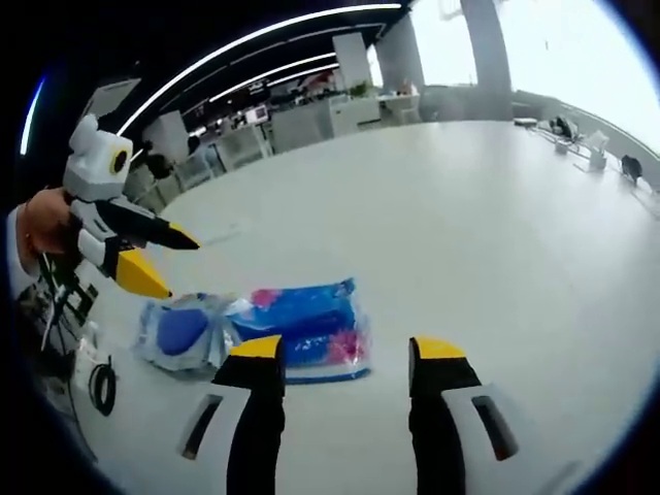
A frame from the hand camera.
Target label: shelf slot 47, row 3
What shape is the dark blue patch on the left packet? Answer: It is a rounded, roughly oval shape.
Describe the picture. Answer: A wide-angle view shows yellow-tipped gripper jaws over a pale table with shiny blue and pink plastic packaging, while a hand on the left holds another yellow-tipped gripper.
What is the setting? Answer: It looks like an office with a large pale table and bright windows.
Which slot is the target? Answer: Slot 47
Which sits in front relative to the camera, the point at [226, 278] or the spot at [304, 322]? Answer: The spot at [304, 322].
